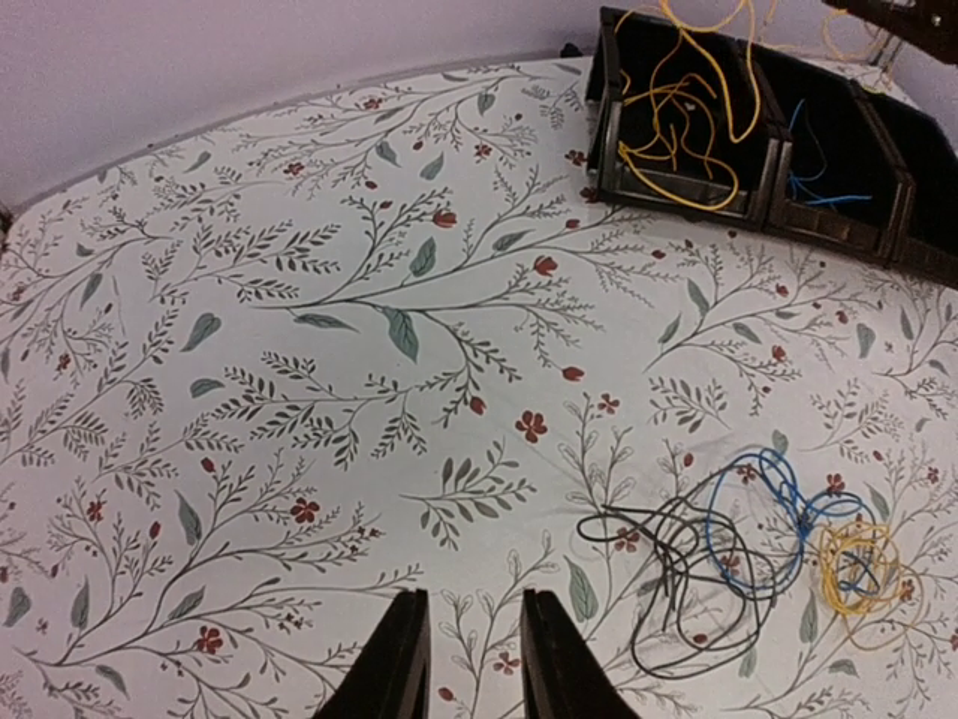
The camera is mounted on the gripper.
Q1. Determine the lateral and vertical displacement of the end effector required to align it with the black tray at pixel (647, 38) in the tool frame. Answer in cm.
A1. The gripper should go 14 centimeters to the right and 17 centimeters up.

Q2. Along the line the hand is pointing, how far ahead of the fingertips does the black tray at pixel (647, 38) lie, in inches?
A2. 14 inches along the approach axis.

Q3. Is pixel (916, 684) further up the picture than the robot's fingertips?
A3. No.

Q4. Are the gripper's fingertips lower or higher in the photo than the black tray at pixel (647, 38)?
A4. In the photo, the gripper's fingertips appear lower than the black tray at pixel (647, 38).

